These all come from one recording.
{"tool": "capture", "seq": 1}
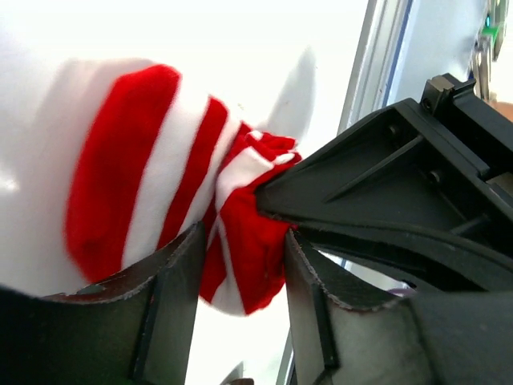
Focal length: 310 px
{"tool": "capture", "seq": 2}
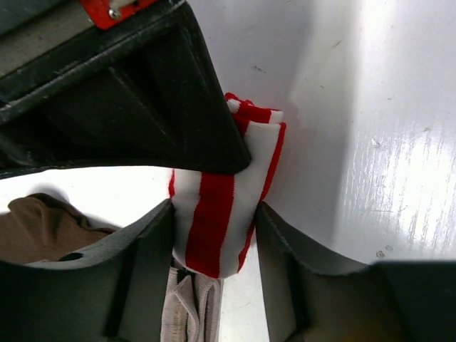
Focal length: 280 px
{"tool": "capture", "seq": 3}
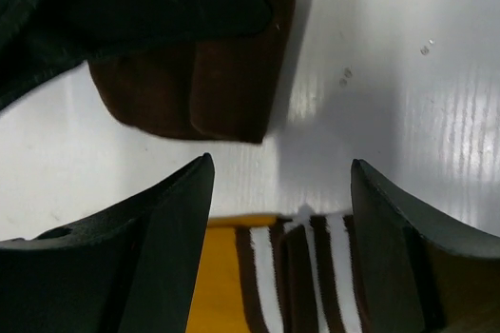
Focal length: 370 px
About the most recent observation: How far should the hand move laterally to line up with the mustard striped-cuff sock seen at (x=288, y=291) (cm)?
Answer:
0.2 to the right
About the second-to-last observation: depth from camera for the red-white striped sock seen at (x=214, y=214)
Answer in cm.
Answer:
13.0
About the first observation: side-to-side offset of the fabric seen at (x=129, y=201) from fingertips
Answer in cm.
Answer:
3.9 to the left
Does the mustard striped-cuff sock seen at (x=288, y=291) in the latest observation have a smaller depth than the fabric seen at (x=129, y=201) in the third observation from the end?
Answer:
No.
